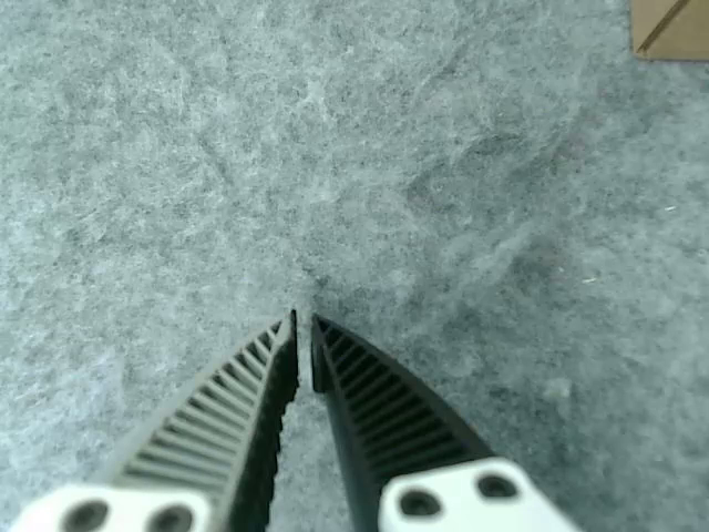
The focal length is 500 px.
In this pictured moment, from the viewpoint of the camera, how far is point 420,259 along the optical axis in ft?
0.498

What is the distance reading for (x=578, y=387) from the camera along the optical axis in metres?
0.141

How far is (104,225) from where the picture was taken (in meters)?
0.161

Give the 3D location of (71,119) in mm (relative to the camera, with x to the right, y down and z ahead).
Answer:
(-95, -51, 168)

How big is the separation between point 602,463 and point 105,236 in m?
0.162

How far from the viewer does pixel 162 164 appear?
16.3cm

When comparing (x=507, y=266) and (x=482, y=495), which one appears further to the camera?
(x=507, y=266)

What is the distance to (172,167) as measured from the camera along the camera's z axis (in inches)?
6.40

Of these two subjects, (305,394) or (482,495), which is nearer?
(482,495)

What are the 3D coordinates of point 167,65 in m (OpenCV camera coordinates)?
(-0.062, -0.069, 0.169)

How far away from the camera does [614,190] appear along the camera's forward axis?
0.498ft

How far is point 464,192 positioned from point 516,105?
32mm

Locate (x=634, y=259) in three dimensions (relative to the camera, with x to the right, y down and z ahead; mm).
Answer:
(83, -3, 148)

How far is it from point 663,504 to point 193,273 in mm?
150

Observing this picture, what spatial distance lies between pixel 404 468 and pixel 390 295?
0.235 feet

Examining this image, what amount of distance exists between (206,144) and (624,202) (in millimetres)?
131

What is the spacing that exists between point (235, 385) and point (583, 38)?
0.149m

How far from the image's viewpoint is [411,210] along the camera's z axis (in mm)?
154

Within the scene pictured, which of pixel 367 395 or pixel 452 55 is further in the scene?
pixel 452 55

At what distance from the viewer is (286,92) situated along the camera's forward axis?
0.164 meters

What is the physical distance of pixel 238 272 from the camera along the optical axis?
6.12 inches
